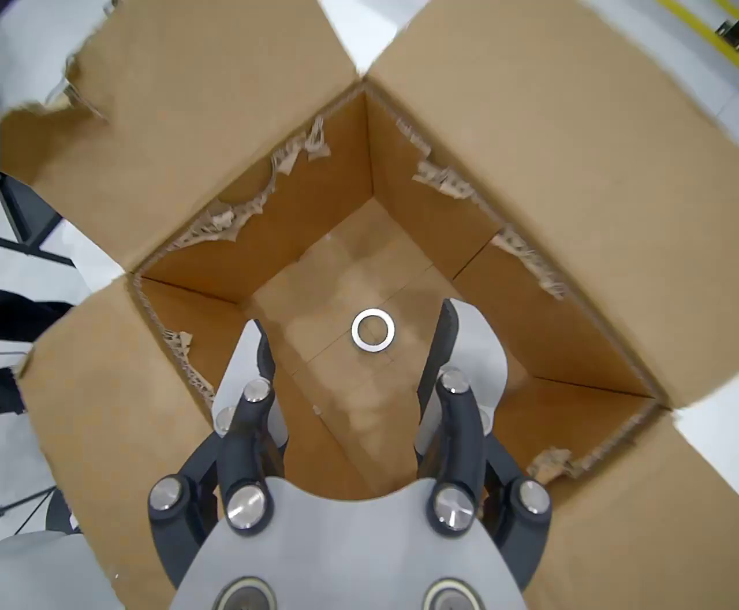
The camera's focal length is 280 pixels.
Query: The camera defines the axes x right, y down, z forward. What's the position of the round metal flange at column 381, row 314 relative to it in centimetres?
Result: (2.0, 1.6, 33.8)
